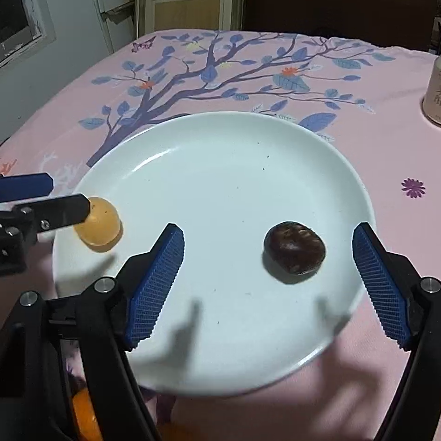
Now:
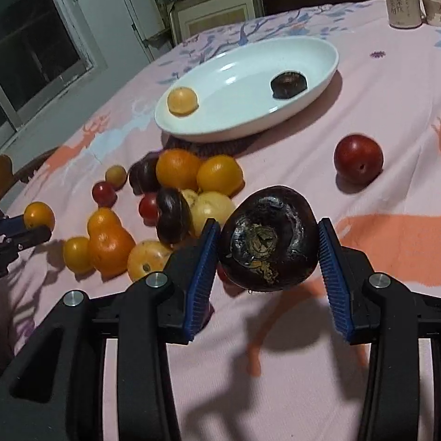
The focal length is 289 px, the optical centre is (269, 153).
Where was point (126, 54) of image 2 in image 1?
[80, 26]
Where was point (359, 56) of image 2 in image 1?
[388, 185]
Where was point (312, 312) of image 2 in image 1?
out of view
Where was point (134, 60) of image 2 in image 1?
[87, 34]
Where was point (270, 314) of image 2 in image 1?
out of view
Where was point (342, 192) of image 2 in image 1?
out of view
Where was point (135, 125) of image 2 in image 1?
hidden
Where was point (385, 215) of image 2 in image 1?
out of view
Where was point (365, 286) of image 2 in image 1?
on the gripper
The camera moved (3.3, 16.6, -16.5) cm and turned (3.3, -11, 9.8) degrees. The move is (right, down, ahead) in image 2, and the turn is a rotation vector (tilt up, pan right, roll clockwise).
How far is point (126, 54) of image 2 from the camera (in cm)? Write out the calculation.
In image 1: (80, 26)
Lens distortion: too large to triangulate
Estimated depth ~ 145.6 cm
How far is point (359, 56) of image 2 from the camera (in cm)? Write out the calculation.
In image 1: (388, 185)
Lens distortion: too large to triangulate
Estimated depth ~ 39.9 cm
